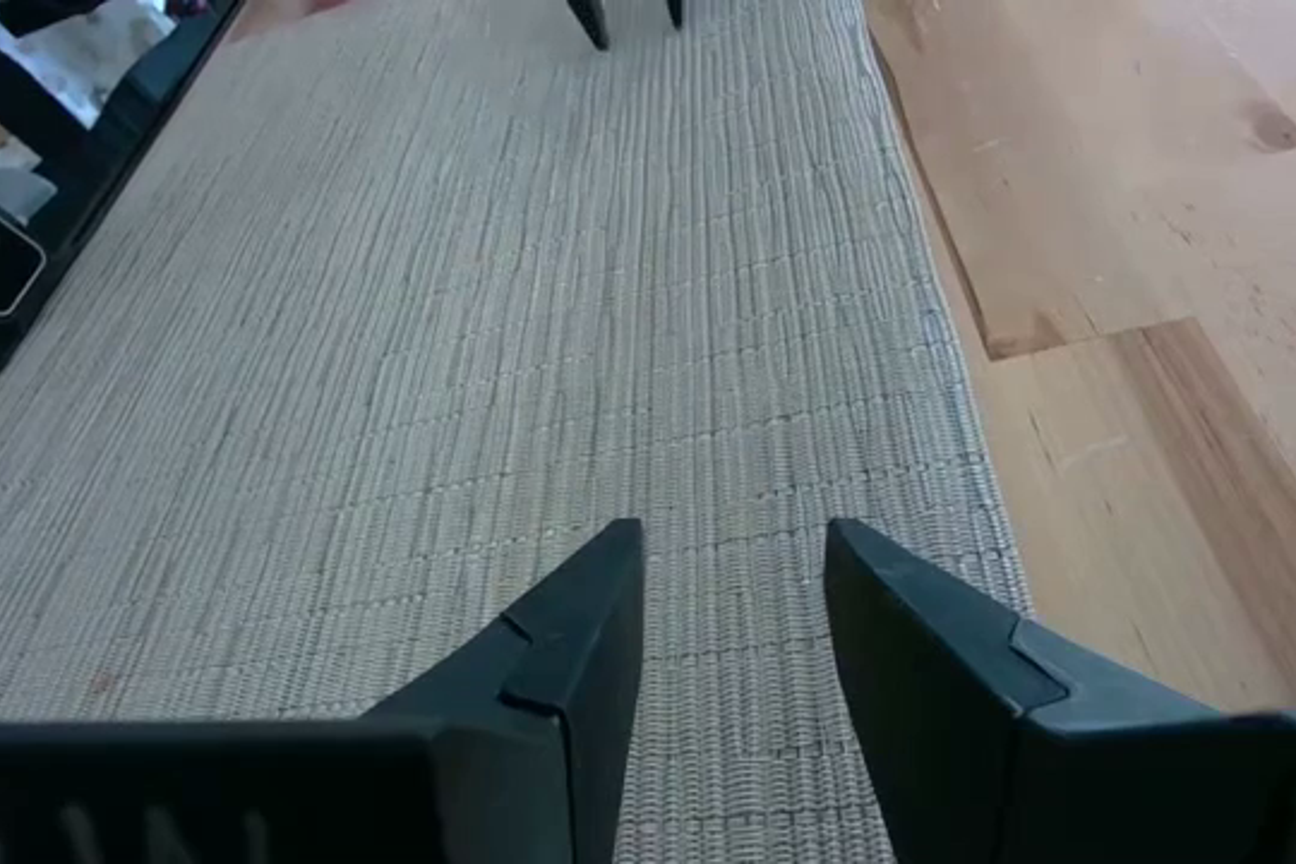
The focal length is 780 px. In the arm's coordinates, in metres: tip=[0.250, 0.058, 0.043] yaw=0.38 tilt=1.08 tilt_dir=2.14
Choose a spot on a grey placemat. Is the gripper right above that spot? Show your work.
Grey placemat: at (498, 296)
Going straight down, the gripper lands at: (821, 691)
Error right in the image ≈ -0.087 m
Error up in the image ≈ 0.137 m
Image right, in the arm's axes = (cos(yaw), sin(yaw)) = (cos(0.38), sin(0.38)) = (0.929, 0.371)
Image up, in the arm's axes = (-sin(yaw), cos(yaw)) = (-0.371, 0.929)
Move = error right × image right + error up × image up = -0.087 × (0.929, 0.371) + 0.137 × (-0.371, 0.929) = (-0.132, 0.095) m
Target = tip + move = (0.250, 0.058) + (-0.132, 0.095) = (0.118, 0.153) m
Length of the move = √((-0.132)² + 0.095²) = 0.163 m
Lined up (within 0.02 m)? 0.163 ≥ 0.02, so no
